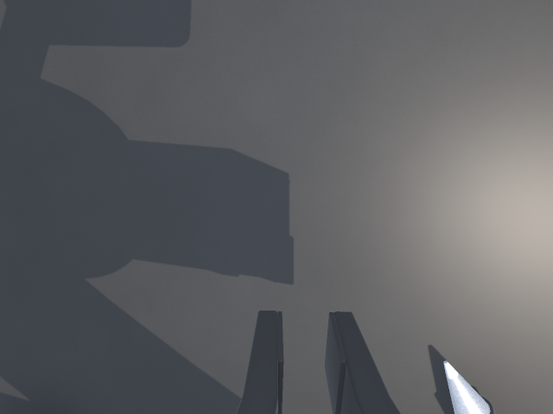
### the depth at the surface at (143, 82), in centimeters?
13.6

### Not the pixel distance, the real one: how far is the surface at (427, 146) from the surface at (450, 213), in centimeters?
2.6

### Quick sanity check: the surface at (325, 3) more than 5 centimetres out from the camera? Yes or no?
yes

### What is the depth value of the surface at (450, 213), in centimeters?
12.4

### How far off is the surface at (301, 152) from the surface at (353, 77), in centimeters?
3.2

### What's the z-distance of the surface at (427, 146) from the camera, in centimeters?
12.0

